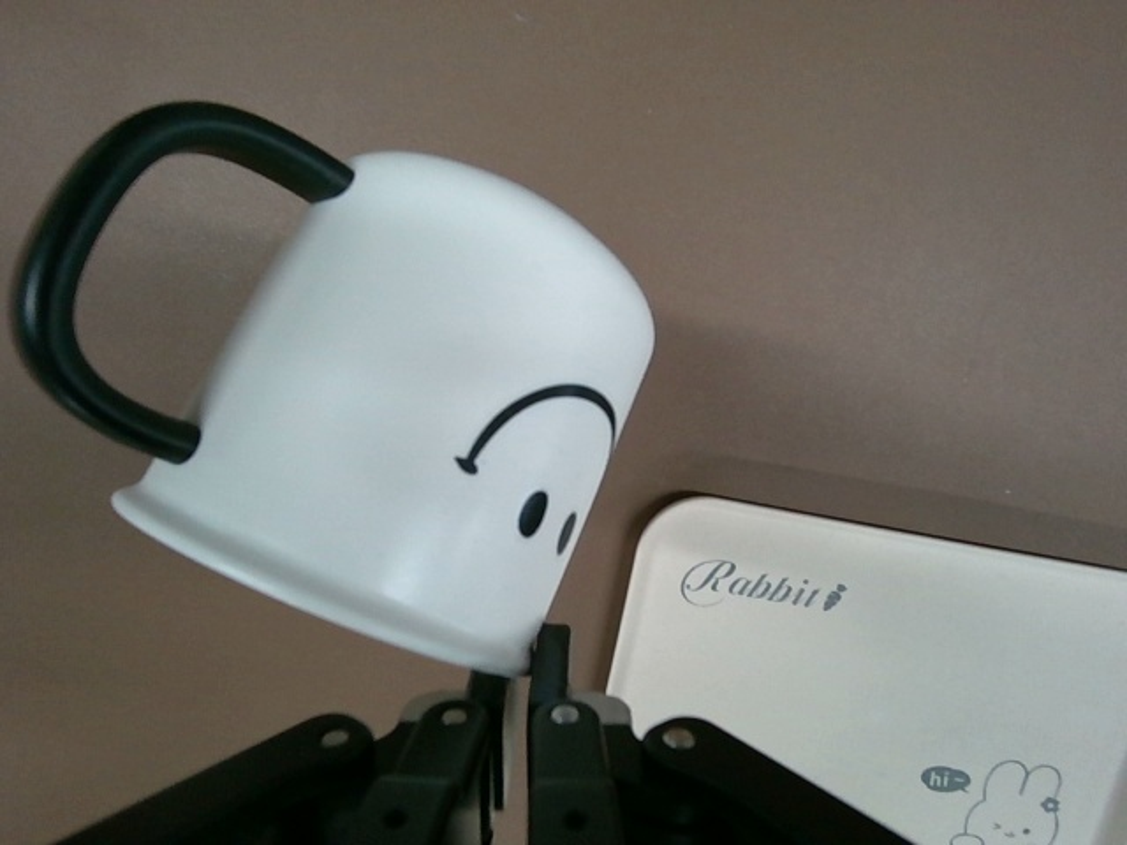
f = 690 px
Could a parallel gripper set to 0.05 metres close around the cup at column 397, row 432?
no
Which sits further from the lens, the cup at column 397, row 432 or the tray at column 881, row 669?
tray
